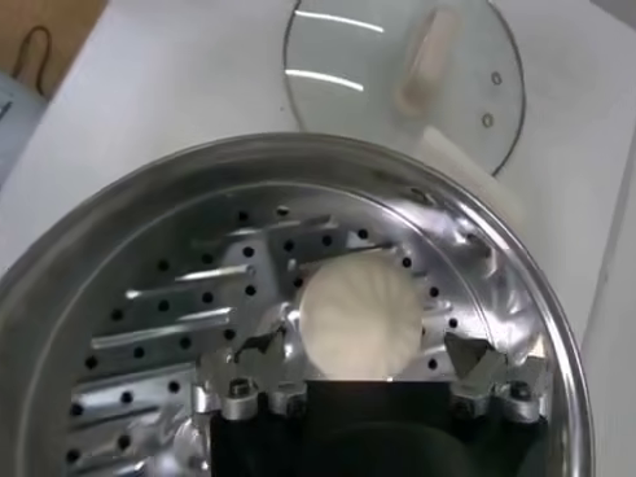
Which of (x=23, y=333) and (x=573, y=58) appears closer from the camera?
(x=23, y=333)

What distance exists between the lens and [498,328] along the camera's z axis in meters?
0.27

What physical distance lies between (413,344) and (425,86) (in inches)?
11.62

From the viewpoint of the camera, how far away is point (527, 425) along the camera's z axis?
140 mm

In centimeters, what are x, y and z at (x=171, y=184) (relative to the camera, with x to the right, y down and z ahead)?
(-6.7, -2.5, 20.2)

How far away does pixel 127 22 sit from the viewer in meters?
0.42

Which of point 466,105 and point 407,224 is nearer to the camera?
point 407,224

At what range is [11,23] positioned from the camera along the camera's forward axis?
111.9cm

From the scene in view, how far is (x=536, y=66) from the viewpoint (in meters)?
0.51

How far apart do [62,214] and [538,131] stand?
510mm

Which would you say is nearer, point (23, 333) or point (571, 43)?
point (23, 333)

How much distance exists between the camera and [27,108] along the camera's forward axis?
876mm

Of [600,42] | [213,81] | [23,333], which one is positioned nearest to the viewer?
[23,333]

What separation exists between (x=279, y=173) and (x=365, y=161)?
5.0 centimetres

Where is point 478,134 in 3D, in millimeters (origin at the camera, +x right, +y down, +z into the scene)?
(183, -119, 479)

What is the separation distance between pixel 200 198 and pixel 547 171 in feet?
1.40

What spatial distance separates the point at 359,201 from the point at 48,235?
15.8cm

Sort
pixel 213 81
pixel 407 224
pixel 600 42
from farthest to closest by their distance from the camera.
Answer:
pixel 600 42 → pixel 213 81 → pixel 407 224

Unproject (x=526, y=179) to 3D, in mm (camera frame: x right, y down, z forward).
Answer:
(244, -69, 486)

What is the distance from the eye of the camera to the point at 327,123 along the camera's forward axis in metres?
0.44

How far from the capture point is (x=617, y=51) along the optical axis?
1.773 feet

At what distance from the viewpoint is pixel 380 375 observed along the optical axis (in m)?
0.24

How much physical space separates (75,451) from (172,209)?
0.14 metres
